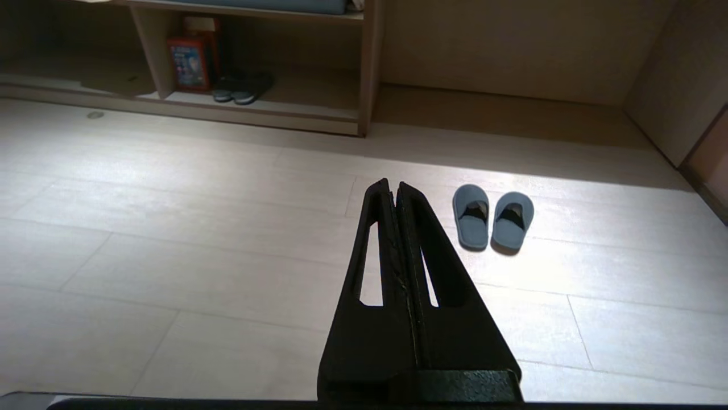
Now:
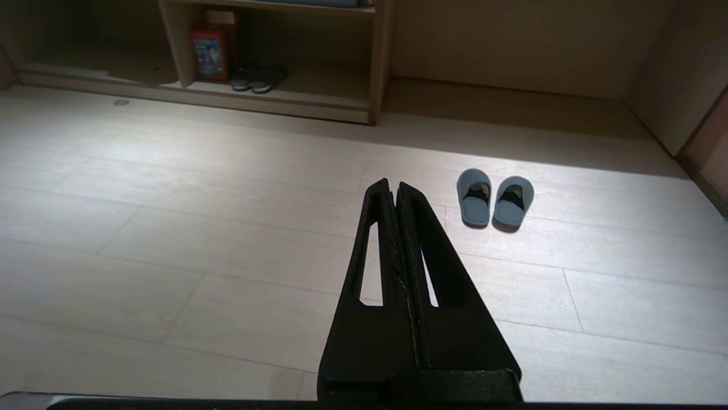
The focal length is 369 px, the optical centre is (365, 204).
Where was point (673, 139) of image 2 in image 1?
[675, 148]
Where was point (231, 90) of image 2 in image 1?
[212, 101]
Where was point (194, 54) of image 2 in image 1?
[173, 63]
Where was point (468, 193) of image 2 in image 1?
[465, 212]
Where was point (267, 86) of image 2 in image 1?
[251, 97]
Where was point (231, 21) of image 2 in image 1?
[211, 28]
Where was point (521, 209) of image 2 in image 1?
[521, 229]
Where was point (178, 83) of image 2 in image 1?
[156, 94]
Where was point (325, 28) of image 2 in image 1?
[311, 33]
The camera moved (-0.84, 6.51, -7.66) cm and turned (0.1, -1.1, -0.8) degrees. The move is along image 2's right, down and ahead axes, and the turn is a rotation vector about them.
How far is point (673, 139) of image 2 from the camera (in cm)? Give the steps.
In image 1: (675, 148)
Lens distortion: small
With the camera's turn undone = (675, 148) rotated by (-0.1, 1.1, 0.8) degrees = (688, 152)
Parallax in x = 688 − 673 = 15 px
Pixels from centre = 688 − 365 = 323 px
Depth = (focal length × move right − pixels from centre × move ahead) / parallax = (369 × (-0.84) − 323 × (-7.66)) / 15 = (-309.96 − (-2474.18)) / 15 = 2164.22 / 15 = 144.3 cm
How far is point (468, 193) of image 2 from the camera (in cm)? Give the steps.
In image 1: (465, 212)
Lens distortion: small
With the camera's turn undone = (465, 212) rotated by (-0.1, 1.1, 0.8) degrees = (473, 214)
Parallax in y = 214 − 193 = 21 px
Pixels from centre = 214 − 204 = 10 px
Depth = (focal length × move down − pixels from centre × move ahead) / parallax = (369 × 6.51 − 10 × (-7.66)) / 21 = (2402.19 − (-76.6)) / 21 = 2478.79 / 21 = 118.0 cm
